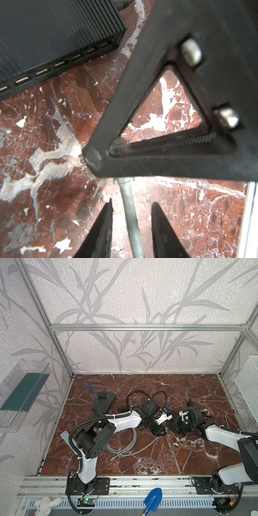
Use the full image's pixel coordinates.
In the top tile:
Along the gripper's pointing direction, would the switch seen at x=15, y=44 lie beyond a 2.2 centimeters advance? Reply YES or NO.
YES.
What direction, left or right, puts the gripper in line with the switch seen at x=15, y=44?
Confirmed: left.
